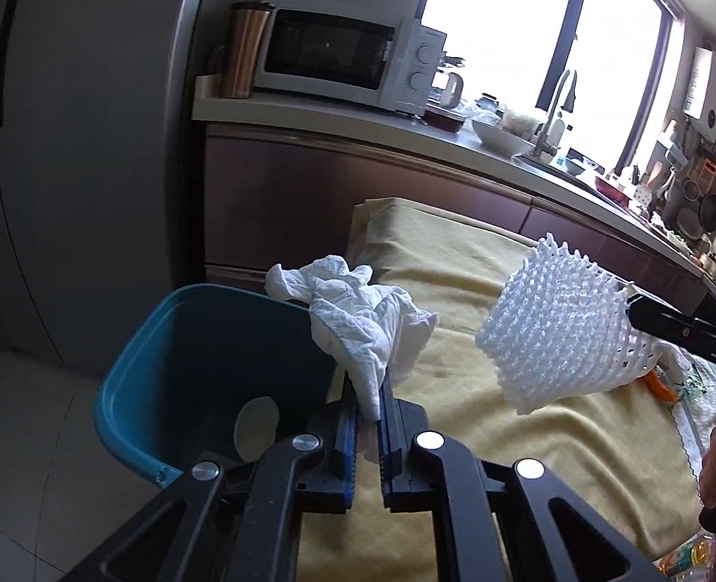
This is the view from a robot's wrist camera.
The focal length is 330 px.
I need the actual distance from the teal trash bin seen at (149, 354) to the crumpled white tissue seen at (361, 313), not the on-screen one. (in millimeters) Best guess: 232mm.
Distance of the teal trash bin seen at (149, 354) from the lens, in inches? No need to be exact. Estimated at 10in.
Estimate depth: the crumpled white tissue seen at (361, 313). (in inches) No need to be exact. Estimated at 5in.
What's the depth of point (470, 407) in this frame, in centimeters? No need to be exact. The depth is 19cm.
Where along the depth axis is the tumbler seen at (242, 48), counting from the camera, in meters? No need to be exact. I'd estimate 0.45m.
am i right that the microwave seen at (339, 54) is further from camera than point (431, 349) yes
